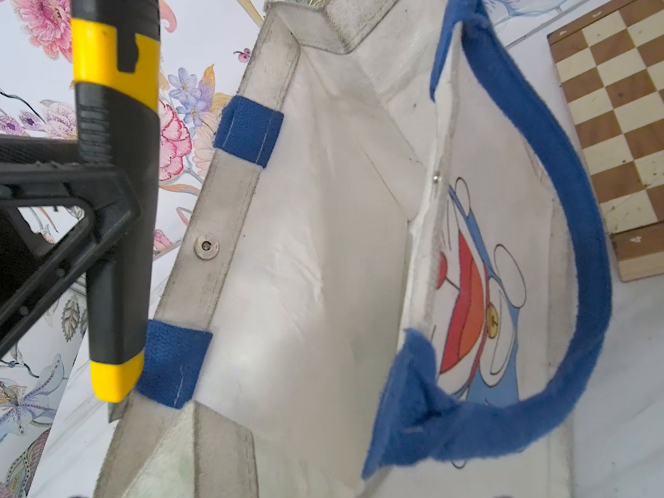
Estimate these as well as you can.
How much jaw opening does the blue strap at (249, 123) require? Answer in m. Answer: 0.036
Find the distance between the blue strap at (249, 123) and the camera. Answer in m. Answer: 0.256
